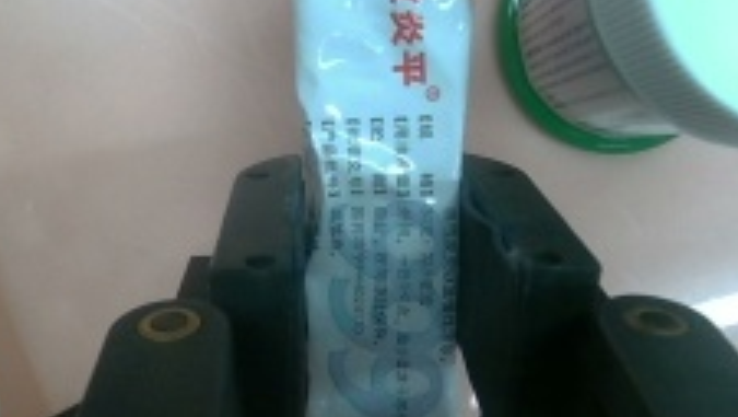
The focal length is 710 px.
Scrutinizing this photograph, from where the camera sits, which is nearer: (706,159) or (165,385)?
(165,385)

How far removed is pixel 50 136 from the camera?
11.6 cm

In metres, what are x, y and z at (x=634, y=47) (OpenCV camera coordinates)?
(0.025, -0.015, 0.071)

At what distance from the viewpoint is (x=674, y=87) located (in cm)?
7.0

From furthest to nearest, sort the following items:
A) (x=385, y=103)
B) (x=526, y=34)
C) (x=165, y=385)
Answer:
1. (x=526, y=34)
2. (x=385, y=103)
3. (x=165, y=385)

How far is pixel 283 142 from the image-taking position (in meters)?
0.12

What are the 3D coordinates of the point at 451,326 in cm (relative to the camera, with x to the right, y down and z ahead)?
(1.1, 1.6, 9.5)

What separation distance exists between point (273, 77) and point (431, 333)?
0.167 ft

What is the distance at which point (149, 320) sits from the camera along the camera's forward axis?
0.250 ft

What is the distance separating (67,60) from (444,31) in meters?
0.07

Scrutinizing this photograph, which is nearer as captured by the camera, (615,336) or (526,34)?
(615,336)

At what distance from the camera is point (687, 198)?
124 millimetres

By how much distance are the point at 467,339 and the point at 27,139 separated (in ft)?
0.26

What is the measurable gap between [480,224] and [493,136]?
39mm

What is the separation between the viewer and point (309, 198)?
0.09 m

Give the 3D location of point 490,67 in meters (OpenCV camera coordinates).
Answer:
(0.020, -0.023, 0.121)

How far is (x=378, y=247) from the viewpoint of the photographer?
3.63 inches

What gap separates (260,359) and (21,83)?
0.07 m

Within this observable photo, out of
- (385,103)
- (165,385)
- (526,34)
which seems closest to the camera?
(165,385)

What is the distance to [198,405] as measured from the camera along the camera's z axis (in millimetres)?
62

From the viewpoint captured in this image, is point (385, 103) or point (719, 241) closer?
point (385, 103)

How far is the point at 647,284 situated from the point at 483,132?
0.04m

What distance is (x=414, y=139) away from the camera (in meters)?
0.09
